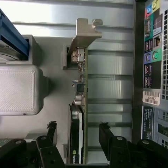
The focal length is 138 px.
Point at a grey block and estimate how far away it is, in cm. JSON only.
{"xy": [15, 89], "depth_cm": 7.6}
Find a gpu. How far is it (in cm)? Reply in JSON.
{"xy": [79, 105], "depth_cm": 15.0}
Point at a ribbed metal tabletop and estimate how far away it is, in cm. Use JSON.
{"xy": [109, 84], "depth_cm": 22.7}
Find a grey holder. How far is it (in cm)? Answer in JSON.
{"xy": [53, 70], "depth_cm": 21.9}
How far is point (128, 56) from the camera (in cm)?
22.7
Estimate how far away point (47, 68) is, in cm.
21.8
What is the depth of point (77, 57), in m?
0.144
